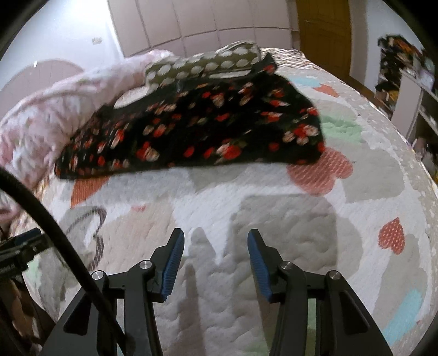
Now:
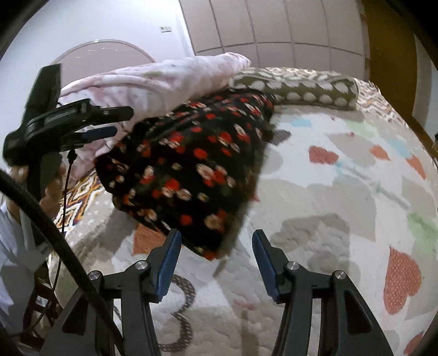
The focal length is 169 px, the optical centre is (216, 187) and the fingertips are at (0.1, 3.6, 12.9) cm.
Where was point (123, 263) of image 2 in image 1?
[63, 212]
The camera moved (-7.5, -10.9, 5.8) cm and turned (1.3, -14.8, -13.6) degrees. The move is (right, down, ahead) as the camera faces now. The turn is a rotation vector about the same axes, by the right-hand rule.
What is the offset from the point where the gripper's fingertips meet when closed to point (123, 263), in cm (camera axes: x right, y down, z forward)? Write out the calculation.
Same point in image 1: (63, 212)
Lens distortion: too large to triangulate
Estimated depth ~ 18.1 cm
Right of the camera ~ -12.2 cm
Down from the camera ~ 9.9 cm
Offset = (right, down, depth) - fingertips = (-12.2, 9.9, 18.1) - (0.1, 3.6, 12.9) = (-12.3, 6.3, 5.2) cm
Is that point where the fingertips would close? no
